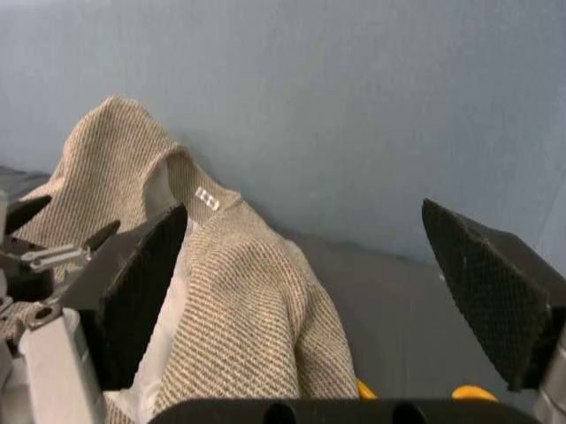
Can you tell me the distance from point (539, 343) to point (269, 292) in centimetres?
24.3

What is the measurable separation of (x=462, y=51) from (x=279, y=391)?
374 millimetres

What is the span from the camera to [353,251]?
1.648 feet

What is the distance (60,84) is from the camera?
0.67 meters

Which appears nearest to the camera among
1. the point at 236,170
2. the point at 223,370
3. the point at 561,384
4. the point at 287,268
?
the point at 561,384

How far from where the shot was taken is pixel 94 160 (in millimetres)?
444

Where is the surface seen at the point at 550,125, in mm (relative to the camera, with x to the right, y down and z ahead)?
(336, -80, 353)

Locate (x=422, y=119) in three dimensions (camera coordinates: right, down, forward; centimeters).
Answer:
(20.4, -10.0, 40.9)

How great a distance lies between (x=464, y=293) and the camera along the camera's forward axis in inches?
3.76

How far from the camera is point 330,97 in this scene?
0.45 m

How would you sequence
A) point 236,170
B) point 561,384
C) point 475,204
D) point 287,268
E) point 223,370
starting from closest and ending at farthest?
point 561,384
point 223,370
point 287,268
point 475,204
point 236,170

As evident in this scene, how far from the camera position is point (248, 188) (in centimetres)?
57.1

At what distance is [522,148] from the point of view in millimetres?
376

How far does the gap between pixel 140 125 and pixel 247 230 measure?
24.7cm

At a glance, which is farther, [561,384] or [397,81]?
[397,81]

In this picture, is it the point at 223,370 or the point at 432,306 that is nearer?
the point at 223,370

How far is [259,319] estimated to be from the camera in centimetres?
27.0

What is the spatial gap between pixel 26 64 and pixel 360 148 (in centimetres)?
80.7

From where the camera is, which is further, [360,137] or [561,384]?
[360,137]

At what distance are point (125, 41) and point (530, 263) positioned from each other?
660mm

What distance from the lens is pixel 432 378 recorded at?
0.33 meters

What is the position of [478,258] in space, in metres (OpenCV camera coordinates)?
(0.062, 0.011, 0.089)
